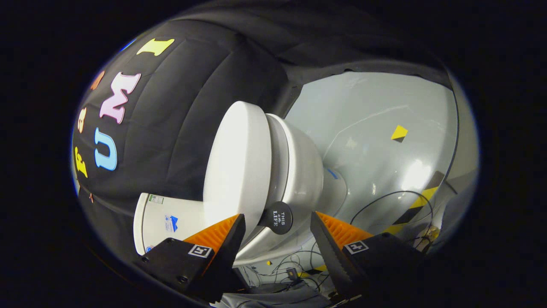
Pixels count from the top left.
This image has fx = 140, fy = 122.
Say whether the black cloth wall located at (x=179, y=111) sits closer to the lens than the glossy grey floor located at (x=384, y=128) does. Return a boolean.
False

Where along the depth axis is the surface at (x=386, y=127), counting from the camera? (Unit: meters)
0.356m.

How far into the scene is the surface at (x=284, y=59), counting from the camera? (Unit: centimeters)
66.8cm.

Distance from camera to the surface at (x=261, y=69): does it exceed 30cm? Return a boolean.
True

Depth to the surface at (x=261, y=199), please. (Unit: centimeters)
16.6cm.

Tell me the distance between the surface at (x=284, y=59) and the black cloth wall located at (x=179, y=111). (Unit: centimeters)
73.0cm.

